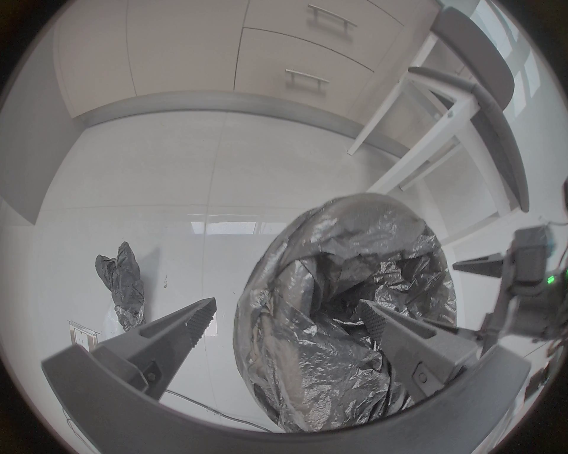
(1) Determine whether the surface at (283, 132) is located at a distance greater than 20 centimetres from the camera. Answer yes or no.
Solution: Yes.
(2) If I'm looking through this camera, how far away is the surface at (221, 239)?
Solution: 32.5 centimetres.
(3) Is the surface at (216, 111) or is the surface at (272, 91) the farther one from the camera?
Solution: The surface at (216, 111).
(4) Check whether the distance from the camera to the surface at (252, 187) is below 70 centimetres. Answer yes or no.
Solution: Yes.
